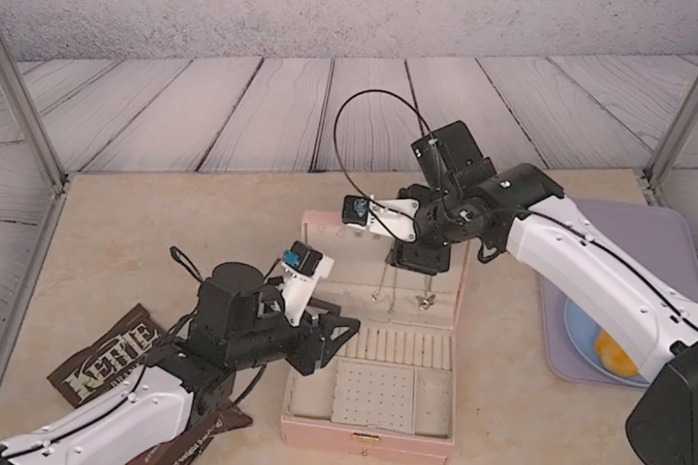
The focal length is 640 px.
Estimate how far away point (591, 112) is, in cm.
116.3
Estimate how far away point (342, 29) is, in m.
1.037
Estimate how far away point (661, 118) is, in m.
1.171
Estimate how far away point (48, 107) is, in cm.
115.6
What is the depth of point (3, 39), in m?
1.033
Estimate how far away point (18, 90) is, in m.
1.092
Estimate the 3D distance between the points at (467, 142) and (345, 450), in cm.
46.3
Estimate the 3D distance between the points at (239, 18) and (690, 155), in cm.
85.4
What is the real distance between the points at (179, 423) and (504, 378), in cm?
54.9
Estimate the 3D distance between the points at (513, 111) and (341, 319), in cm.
61.0
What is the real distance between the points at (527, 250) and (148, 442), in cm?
38.9
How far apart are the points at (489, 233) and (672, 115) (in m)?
0.751
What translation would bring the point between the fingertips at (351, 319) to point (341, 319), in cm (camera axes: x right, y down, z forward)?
-1.5, -0.7, -5.4
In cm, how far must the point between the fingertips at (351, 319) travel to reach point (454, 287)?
17.2
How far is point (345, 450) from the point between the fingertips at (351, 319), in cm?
19.7
